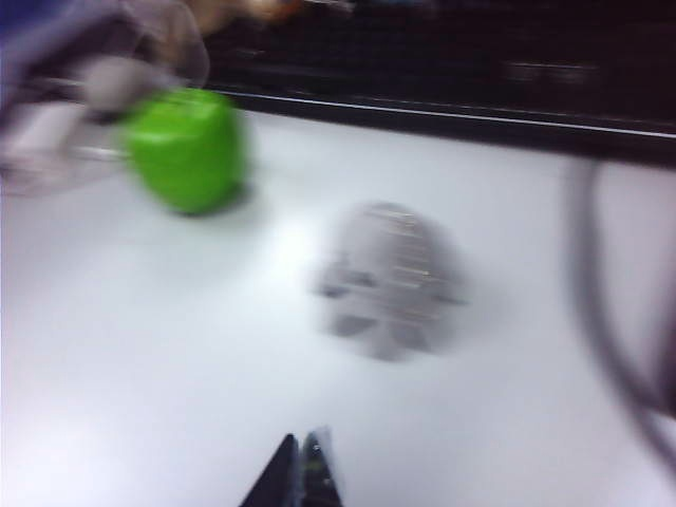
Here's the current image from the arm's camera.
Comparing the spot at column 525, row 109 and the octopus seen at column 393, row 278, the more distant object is the spot at column 525, row 109.
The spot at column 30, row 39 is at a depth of 48.9cm.
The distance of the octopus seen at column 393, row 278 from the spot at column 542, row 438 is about 9.4cm.
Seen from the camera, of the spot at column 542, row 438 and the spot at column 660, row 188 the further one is the spot at column 660, row 188.
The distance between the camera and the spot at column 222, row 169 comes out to 31.1cm.
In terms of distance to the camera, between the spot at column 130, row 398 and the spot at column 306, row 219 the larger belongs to the spot at column 306, row 219.
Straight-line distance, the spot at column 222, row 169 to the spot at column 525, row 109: 20.7cm.
